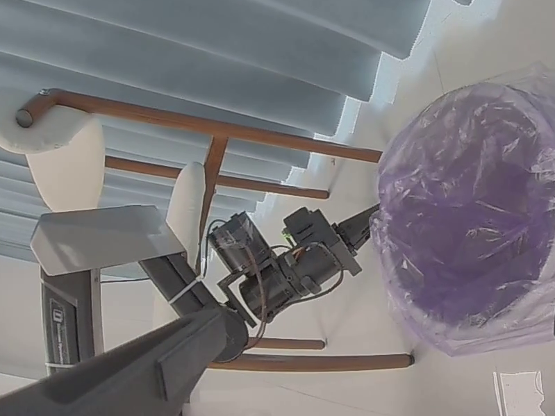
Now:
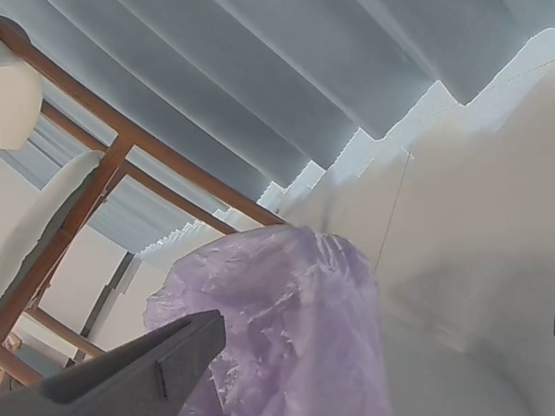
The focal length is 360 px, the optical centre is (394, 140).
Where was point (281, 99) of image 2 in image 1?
[313, 58]
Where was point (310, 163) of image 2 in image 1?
[350, 102]
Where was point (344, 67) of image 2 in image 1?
[364, 10]
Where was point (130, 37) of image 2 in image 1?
[156, 63]
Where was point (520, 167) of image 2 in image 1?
[532, 28]
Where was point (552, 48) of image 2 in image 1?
out of view
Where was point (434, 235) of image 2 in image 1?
hidden
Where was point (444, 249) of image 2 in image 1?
hidden
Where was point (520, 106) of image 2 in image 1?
out of view
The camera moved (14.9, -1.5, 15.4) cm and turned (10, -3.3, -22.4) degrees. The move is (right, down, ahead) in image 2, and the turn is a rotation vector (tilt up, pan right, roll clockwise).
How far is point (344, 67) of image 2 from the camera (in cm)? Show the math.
Match in image 1: (364, 10)
Lens distortion: small
Without the rotation = (364, 10) rotated by (-10, 3.3, 22.4) degrees = (423, 78)
Disparity in x = 423 - 344 = 79 px
Pixels from centre = 423 - 394 = 29 px
Depth = (focal length * move right - pixels from centre * move ahead) / disparity = (360 * 14.9 - 29 * 15.4) / 79 = (5364 - 446.6) / 79 = 4917.4 / 79 = 62.2 cm
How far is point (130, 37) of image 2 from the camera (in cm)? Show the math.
Match in image 1: (156, 63)
Lens distortion: too large to triangulate
Depth by eye ~ 68.3 cm
